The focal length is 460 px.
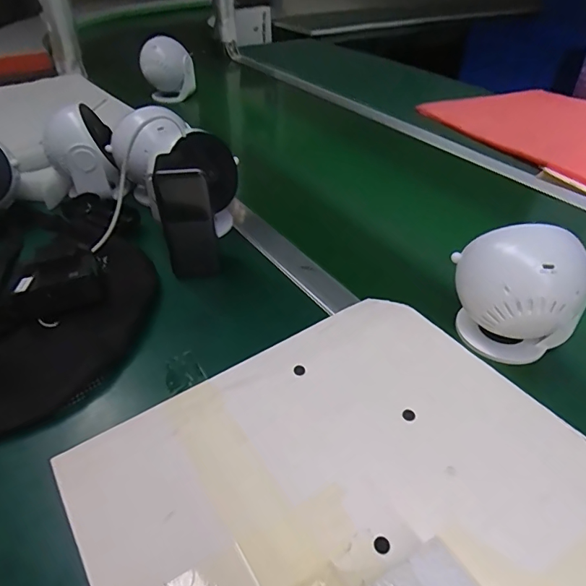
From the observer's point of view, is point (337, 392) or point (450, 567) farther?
point (337, 392)

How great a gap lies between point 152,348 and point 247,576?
21.8cm

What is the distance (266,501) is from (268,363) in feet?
0.424

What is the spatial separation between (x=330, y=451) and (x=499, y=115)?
92.9cm

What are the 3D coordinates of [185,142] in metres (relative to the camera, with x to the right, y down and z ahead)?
(-0.120, -0.167, 0.508)

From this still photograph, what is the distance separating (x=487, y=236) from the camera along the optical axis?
1.299ft

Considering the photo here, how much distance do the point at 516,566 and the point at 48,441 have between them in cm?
34.7

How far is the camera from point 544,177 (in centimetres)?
75.0

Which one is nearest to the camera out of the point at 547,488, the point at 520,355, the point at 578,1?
the point at 547,488

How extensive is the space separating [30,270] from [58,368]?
118 mm

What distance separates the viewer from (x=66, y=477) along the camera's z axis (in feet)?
1.101

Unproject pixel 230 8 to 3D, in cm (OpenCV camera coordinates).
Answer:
(-17.7, -81.2, 130.5)

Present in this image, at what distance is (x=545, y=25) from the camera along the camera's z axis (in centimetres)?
187.7

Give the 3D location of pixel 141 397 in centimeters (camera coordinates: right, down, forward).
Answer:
(-12.9, 8.9, 38.9)

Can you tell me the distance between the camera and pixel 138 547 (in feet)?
0.972

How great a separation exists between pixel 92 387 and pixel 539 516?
0.363 meters

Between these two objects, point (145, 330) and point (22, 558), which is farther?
point (145, 330)

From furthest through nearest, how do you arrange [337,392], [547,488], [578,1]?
[578,1] → [337,392] → [547,488]

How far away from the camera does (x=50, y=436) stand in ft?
1.194

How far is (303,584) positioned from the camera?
275mm

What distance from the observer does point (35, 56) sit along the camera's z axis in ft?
4.014

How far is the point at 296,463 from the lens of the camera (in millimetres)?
344
